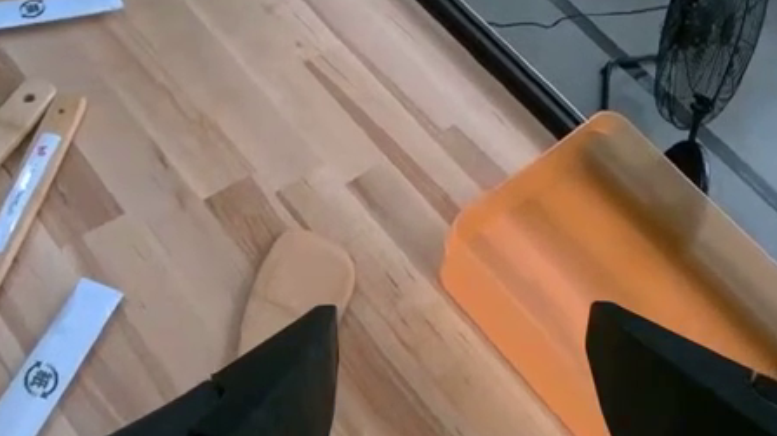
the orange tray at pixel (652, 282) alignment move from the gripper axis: Right by 17.3 centimetres, down by 14.2 centimetres
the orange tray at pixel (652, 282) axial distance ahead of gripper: 30.7 centimetres
